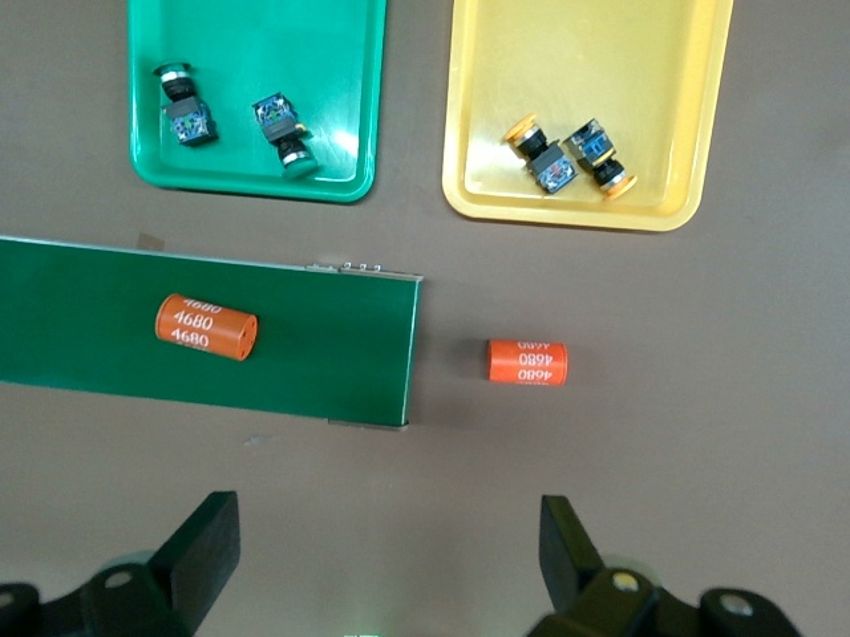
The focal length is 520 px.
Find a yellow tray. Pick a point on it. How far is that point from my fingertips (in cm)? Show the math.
Where the fingertips would meet: pixel (394, 507), depth ≈ 16.4 cm
Yellow tray: pixel (598, 53), depth ≈ 52.2 cm
Ahead = object depth - fingertip depth = 52.2 - 16.4 = 35.8 cm
Right of the fingertips ≈ 18.5 cm
Down from the fingertips ≈ -33.3 cm
Total distance = sqrt(ahead^2 + right^2 + down^2) = sqrt(35.8^2 + 18.5^2 + (-33.3)^2) = 52.3 cm
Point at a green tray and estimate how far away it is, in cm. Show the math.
Position in the image: (332, 80)
Edges: (129, 102), (379, 102)
Span in the image = 379 - 129 = 250 px
True span ≈ 25.5 cm
Depth = focal length * true span / span in the image = 520 * 25.5 / 250 = 53.0 cm
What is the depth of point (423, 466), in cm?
61.0
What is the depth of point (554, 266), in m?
0.564
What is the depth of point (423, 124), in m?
0.539
